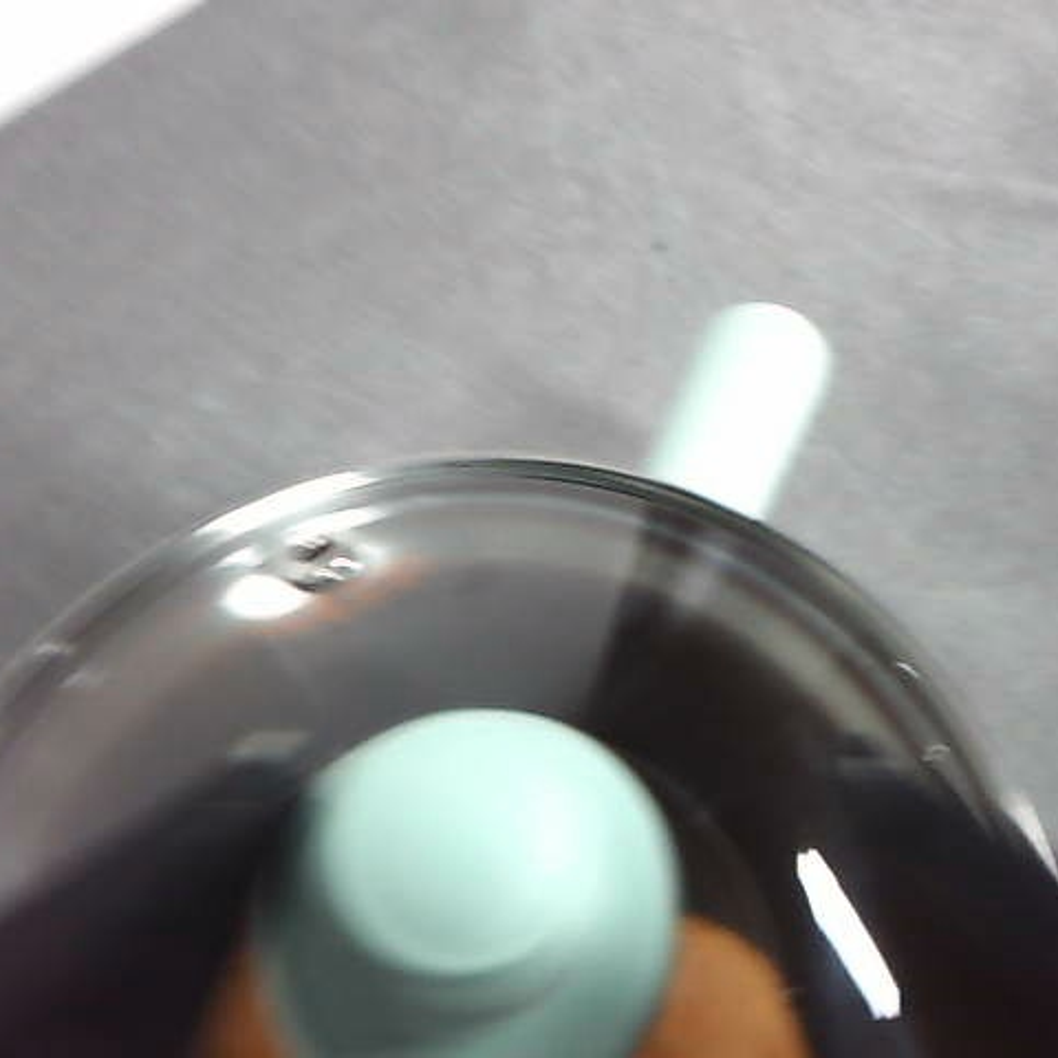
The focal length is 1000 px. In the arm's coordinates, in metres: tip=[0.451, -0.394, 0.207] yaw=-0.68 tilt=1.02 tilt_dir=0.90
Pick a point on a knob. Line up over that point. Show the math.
Knob: at (468, 871)
Where the gripper would land: (569, 770)
Error right in the picture ≈ -0.011 m
Error up in the picture ≈ -0.017 m
Picture right, in the arm's axes = (cos(yaw), sin(yaw)) = (cos(-0.68), sin(-0.68)) = (0.778, -0.629)
Picture up, in the arm's axes = (-sin(yaw), cos(yaw)) = (0.629, 0.778)
Move = error right * picture right + error up * picture up = -0.011 * (0.778, -0.629) + (-0.017) * (0.629, 0.778) = (-0.019, -0.006) m
New position = tip + move = (0.451, -0.394) + (-0.019, -0.006) = (0.432, -0.400) m
Distance to move = sqrt((-0.019)^2 + (-0.006)^2) = 0.01992 m
Lined up to begin with (within 0.02 m)? 0.01992 < 0.02, so yes
